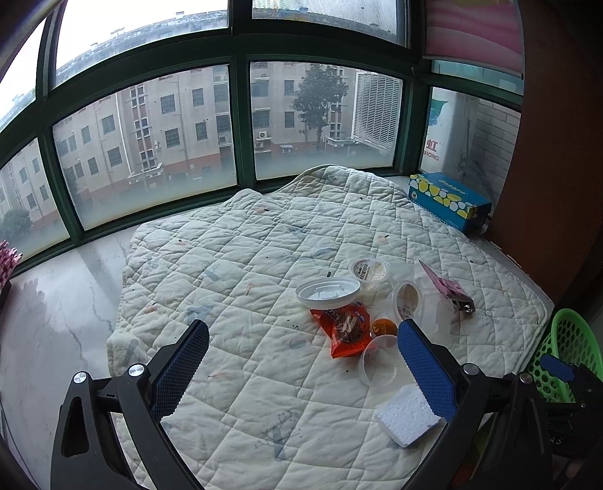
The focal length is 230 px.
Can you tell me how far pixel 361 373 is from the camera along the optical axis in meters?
0.258

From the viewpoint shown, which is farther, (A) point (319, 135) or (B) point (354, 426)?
(A) point (319, 135)

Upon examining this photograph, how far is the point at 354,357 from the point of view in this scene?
10.87 inches

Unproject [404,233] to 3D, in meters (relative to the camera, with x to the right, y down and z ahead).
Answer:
(0.236, -0.052, 0.493)

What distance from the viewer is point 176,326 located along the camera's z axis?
0.999 ft

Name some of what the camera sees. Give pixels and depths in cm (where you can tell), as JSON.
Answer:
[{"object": "blue tissue box", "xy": [449, 200], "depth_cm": 49.8}, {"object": "white lid", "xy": [328, 292]}, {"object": "white quilt", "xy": [264, 264], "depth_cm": 41.9}, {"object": "red snack wrapper", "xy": [345, 328], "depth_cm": 28.2}, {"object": "white foam block", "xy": [407, 418], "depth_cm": 18.3}, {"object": "bare marble sill", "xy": [57, 302]}]

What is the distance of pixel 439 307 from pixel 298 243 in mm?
292

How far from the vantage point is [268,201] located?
0.581m

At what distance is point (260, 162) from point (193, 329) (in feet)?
2.129

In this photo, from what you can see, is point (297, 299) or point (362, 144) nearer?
point (297, 299)

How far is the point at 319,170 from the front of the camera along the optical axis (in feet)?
2.190

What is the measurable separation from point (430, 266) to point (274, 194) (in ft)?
1.469

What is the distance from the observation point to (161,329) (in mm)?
296

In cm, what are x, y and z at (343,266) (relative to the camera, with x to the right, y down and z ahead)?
(7.7, 1.7, 41.6)

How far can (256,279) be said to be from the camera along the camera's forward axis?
39.0 cm

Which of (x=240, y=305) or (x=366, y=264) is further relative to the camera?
(x=366, y=264)

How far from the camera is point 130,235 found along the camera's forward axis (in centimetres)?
51.4

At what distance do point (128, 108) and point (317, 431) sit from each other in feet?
2.549
